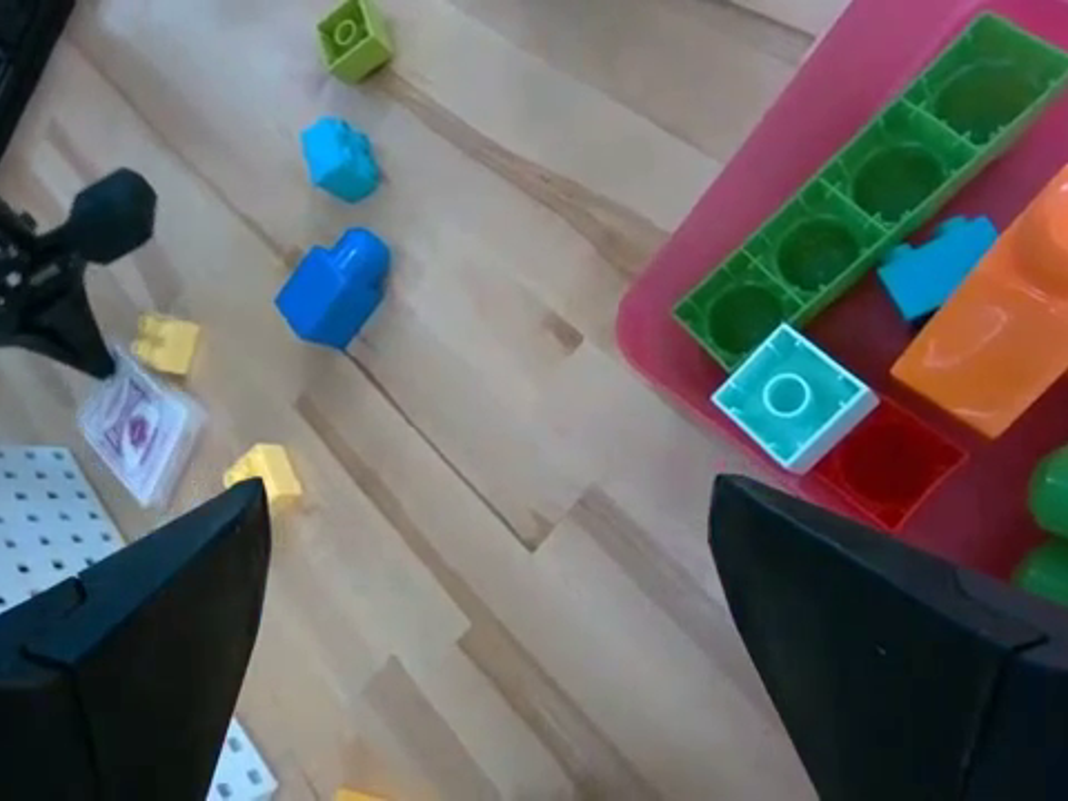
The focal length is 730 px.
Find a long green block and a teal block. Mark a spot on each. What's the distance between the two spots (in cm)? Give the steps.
Long green block: at (991, 81), depth ≈ 21.8 cm
Teal block: at (793, 399), depth ≈ 21.4 cm
Difference across the image ≈ 11.5 cm
Depth difference = 21.8 - 21.4 = 0.4 cm
Total distance = √(difference across the image² + depth difference²) = √(11.5² + 0.4²) = 11.5 cm
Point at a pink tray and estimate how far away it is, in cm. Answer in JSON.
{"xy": [971, 523], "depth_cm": 23.3}
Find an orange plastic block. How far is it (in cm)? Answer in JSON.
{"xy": [1060, 279], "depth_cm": 16.5}
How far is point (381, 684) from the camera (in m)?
0.352
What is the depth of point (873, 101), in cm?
25.8
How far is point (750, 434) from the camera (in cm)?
21.9
